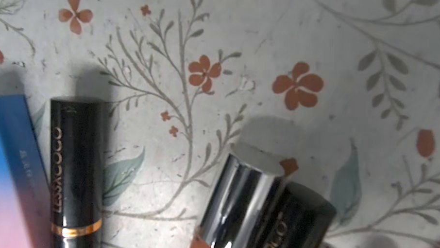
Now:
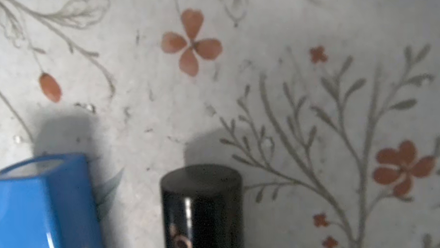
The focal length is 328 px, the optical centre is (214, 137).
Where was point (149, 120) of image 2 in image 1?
[57, 67]
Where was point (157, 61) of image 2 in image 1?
[57, 28]
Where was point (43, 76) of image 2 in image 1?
out of view
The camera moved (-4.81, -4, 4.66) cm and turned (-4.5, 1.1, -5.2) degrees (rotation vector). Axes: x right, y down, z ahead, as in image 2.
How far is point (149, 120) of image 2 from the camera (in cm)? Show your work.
Same point in image 1: (57, 67)
Lens distortion: small, but non-square pixels can throw off triangulation
Depth: about 8.7 cm
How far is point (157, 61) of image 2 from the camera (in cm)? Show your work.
Same point in image 1: (57, 28)
Lens distortion: small, but non-square pixels can throw off triangulation
Depth: about 8.2 cm
